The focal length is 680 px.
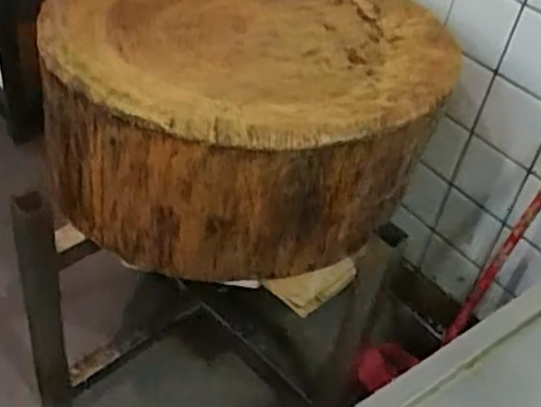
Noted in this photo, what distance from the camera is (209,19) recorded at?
122.3 centimetres

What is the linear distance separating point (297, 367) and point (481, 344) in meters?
0.908

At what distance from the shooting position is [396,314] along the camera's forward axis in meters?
1.875

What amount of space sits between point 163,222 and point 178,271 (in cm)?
13.0

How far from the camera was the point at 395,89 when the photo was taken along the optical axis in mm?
1160

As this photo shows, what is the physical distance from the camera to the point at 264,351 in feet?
5.540

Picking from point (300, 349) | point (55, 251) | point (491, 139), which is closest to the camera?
point (55, 251)

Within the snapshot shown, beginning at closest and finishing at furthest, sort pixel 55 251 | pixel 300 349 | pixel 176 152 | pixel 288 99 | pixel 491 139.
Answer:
pixel 176 152
pixel 288 99
pixel 55 251
pixel 491 139
pixel 300 349

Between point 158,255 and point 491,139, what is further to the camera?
point 491,139

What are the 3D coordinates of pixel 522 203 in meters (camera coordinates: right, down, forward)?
(0.545, 0.001, 1.506)

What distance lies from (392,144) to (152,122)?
38.6 cm

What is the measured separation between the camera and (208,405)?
5.496 ft

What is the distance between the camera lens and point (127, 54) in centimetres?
116.7

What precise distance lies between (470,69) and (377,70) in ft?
1.109

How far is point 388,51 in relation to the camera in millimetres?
1309

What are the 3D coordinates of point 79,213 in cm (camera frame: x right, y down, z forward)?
(-34.9, 1.9, 123.9)

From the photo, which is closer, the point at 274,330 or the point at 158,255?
the point at 158,255

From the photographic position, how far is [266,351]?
1.687 m

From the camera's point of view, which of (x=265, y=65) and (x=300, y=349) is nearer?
(x=265, y=65)

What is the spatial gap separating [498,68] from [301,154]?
60.4cm

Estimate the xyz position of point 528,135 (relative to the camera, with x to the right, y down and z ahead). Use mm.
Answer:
(534, -142, 1438)

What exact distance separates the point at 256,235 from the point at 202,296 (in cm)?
61.7

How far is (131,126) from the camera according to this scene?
1.042m
